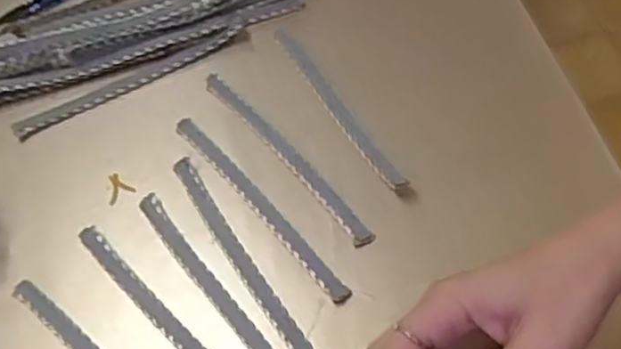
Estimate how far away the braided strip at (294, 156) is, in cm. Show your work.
Endpoints: (210, 74), (370, 244)
Physical span ≈ 16.5 cm
Span in the image = √((370 − 210)² + (244 − 74)²) = 233 px
Focal length ≈ 660 px
Depth = focal length × physical span / span in the image = 660 × 16.5 / 233 = 46.7 cm
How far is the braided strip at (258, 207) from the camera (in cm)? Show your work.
Endpoints: (181, 120), (347, 300)
Physical span ≈ 16.6 cm
Span in the image = √((347 − 181)² + (300 − 120)²) = 245 px
Depth = focal length × physical span / span in the image = 660 × 16.6 / 245 = 44.7 cm
